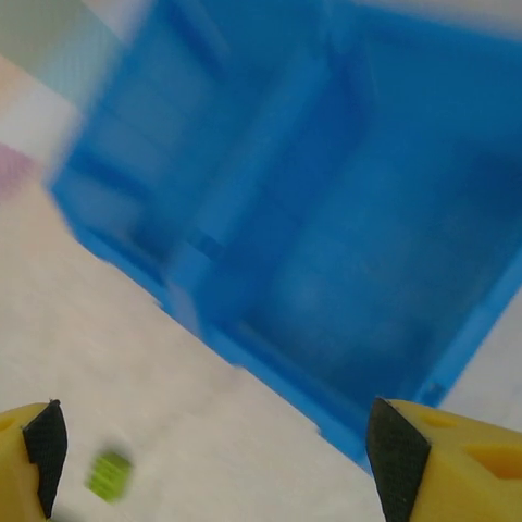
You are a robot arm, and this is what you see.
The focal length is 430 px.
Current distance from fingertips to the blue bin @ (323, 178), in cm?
That's about 27.3 cm.

